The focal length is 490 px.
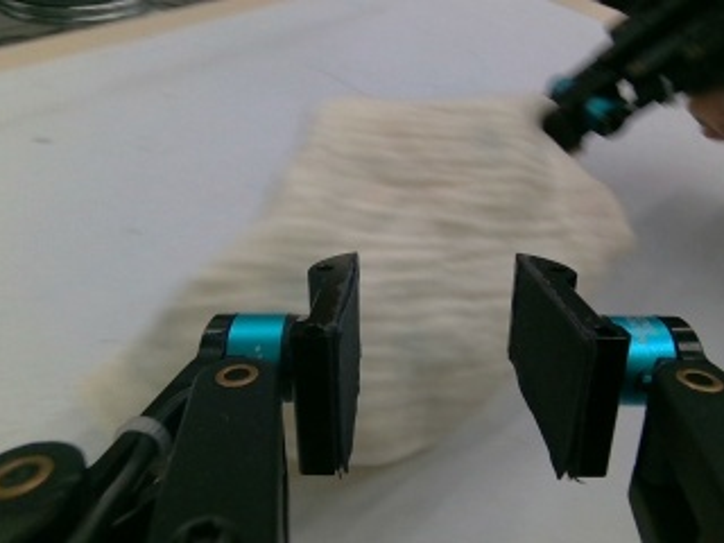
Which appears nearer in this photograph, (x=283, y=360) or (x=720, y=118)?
(x=283, y=360)

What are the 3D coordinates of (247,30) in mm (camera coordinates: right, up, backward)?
(-97, 205, -422)

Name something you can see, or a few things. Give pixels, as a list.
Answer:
- cloth (442,227)

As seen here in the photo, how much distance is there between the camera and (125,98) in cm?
33.6

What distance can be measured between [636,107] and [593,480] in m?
0.166

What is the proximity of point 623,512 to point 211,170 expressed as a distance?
0.264 m

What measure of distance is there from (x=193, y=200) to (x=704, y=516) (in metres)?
0.266

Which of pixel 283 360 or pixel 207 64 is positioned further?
pixel 207 64

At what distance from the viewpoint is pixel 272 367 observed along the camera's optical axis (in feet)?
0.241

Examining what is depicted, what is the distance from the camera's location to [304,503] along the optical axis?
0.172 metres

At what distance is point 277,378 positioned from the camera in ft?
0.235

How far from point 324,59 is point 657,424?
39.2 cm

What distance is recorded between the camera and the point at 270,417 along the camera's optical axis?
0.063m

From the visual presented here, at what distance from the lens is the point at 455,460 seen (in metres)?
0.186

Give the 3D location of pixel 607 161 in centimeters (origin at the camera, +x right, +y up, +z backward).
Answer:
(17.2, 7.7, -33.4)

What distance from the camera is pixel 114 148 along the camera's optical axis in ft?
0.982

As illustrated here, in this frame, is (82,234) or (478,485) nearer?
(478,485)

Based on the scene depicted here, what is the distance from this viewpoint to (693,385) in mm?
64
